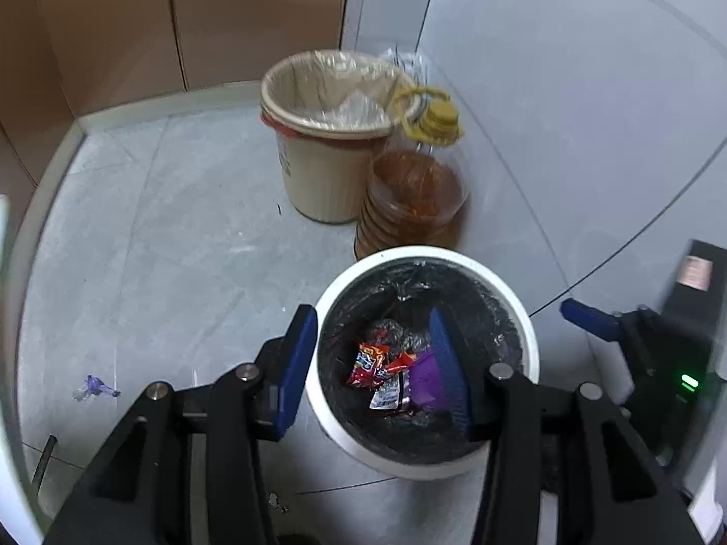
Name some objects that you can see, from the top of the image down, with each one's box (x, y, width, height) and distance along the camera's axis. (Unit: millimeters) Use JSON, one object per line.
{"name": "beige trash bin", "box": [261, 51, 154, 172], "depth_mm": 602}
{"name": "large plastic oil bottle", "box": [354, 87, 114, 172], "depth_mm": 462}
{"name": "white round trash can", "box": [306, 246, 233, 234], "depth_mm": 298}
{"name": "red snack wrapper", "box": [347, 343, 43, 45], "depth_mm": 394}

